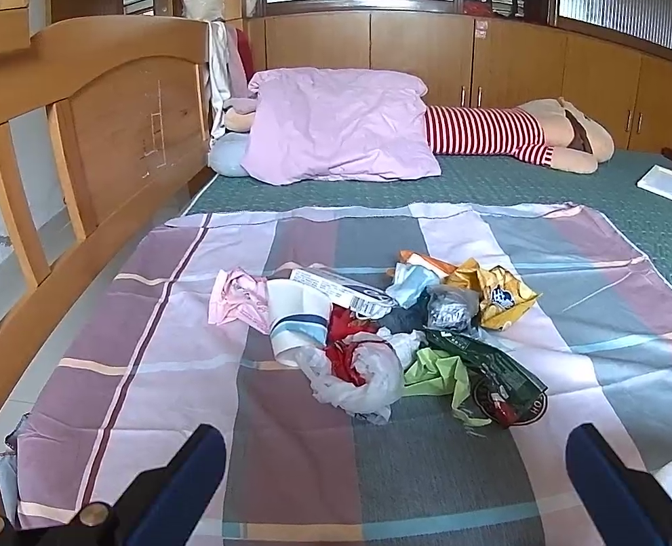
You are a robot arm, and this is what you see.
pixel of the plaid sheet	(289, 452)
